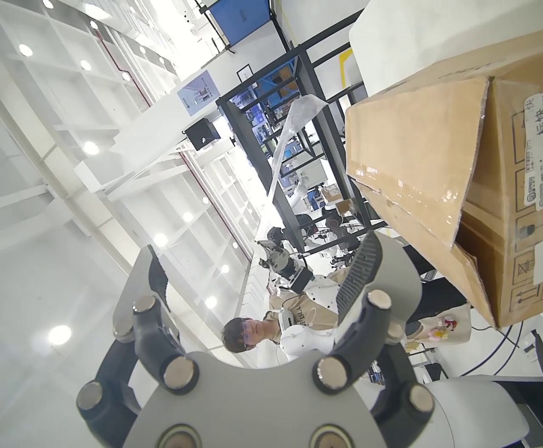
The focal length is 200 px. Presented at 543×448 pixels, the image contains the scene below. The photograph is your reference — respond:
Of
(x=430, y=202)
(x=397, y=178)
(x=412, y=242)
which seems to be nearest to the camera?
(x=430, y=202)

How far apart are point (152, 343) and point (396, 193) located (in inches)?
10.71

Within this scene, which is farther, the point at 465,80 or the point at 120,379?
the point at 465,80

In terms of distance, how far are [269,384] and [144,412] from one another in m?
0.03

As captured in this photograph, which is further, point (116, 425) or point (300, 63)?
point (300, 63)

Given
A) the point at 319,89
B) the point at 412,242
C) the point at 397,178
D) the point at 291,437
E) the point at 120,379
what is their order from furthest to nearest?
the point at 319,89, the point at 412,242, the point at 397,178, the point at 120,379, the point at 291,437

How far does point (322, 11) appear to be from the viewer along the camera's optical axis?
5.618 feet

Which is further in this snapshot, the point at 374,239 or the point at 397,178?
the point at 397,178

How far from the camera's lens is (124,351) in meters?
0.07

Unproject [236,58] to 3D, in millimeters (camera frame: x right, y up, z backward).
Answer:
(-487, 2778, -3329)

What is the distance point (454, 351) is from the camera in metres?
1.60

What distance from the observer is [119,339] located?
7.2cm

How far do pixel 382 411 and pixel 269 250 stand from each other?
45.9 centimetres

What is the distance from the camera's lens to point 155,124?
3.28 meters

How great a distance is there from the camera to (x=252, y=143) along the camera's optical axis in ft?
2.88

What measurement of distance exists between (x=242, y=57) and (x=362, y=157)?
159.38 inches

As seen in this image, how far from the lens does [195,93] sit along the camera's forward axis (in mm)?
3139

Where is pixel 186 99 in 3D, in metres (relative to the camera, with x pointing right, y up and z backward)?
(-1.254, 1.938, -3.167)

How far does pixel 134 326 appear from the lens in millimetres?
73

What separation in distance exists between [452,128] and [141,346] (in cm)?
21.8

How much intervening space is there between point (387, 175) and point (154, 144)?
3.92 metres

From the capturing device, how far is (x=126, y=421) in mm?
56

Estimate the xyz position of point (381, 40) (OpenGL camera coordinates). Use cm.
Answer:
(27.0, 42.0, -43.4)
